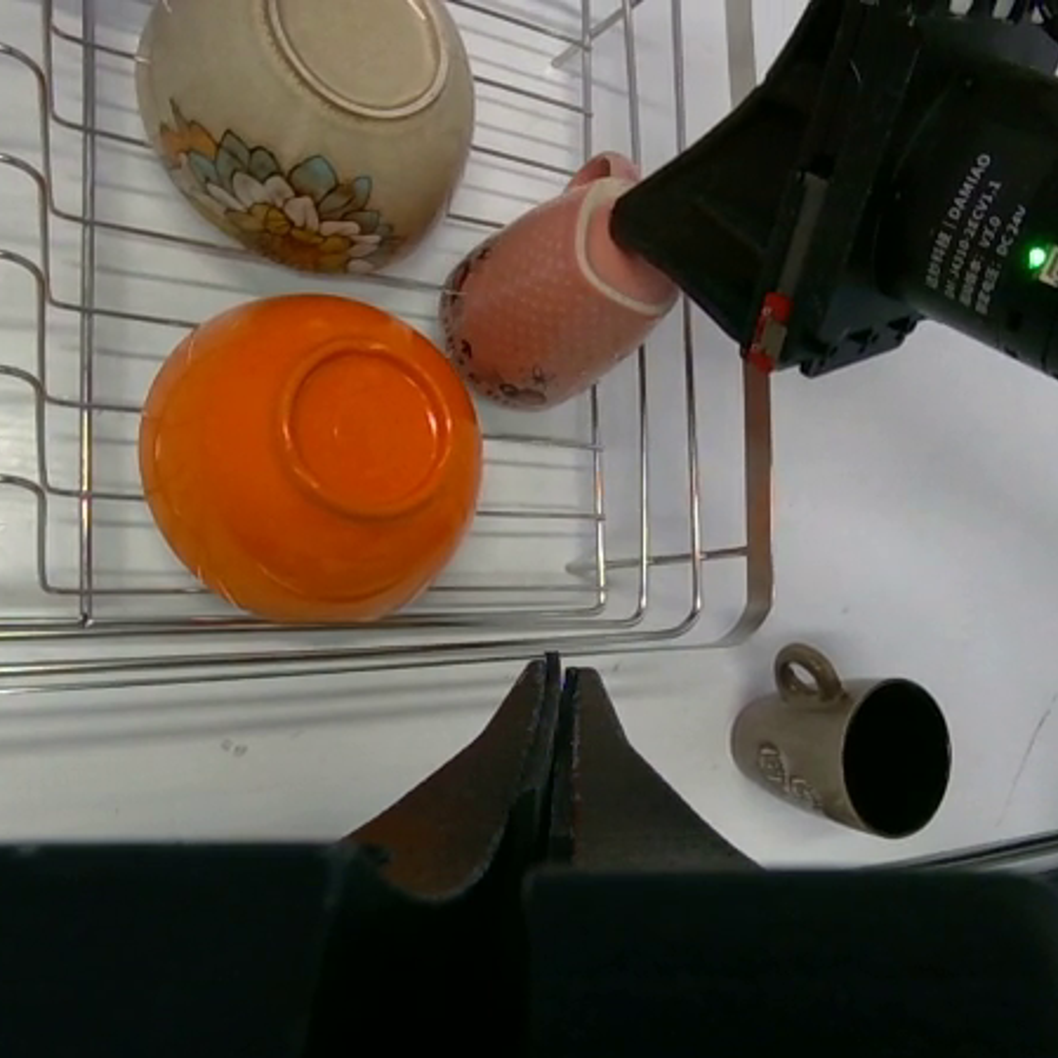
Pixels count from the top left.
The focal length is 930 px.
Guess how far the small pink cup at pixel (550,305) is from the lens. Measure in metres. 0.305m
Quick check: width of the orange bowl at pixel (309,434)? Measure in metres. 0.108m
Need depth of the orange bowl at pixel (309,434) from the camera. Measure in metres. 0.275m
